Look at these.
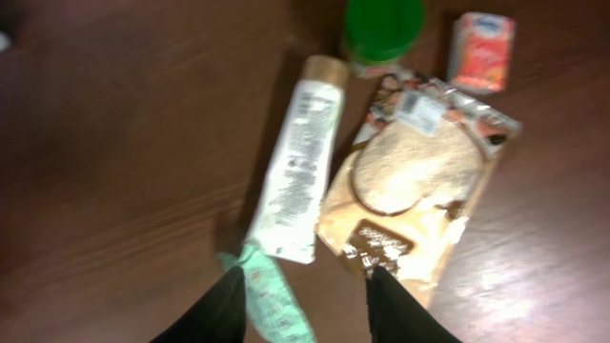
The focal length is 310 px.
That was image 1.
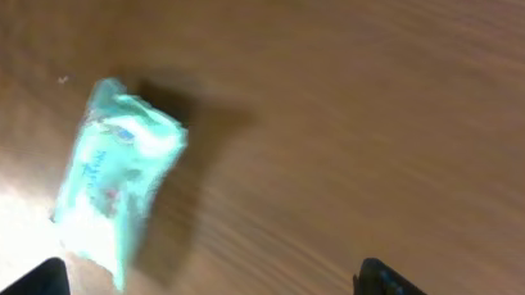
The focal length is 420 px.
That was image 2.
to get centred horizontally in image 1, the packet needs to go left.
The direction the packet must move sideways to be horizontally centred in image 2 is right.
